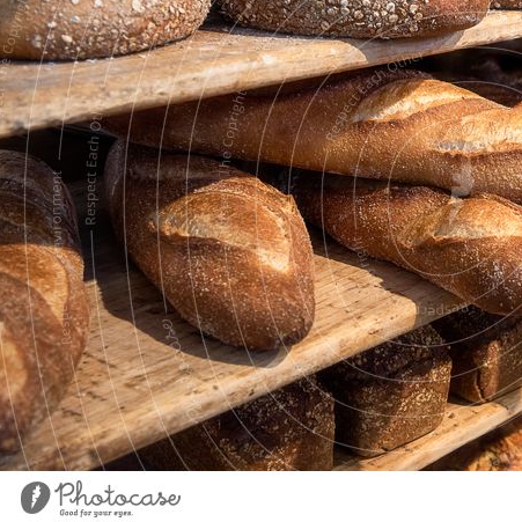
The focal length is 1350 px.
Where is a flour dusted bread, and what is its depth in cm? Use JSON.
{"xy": [213, 243], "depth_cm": 94.0}
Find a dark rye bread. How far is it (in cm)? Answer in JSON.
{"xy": [390, 392], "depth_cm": 106.9}
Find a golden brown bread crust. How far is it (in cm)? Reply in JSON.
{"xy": [445, 239], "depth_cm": 101.1}
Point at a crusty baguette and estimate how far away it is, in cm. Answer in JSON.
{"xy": [394, 139], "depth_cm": 103.8}
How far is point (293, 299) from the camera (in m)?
0.930
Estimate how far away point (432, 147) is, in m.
1.040
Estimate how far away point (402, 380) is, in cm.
107.1
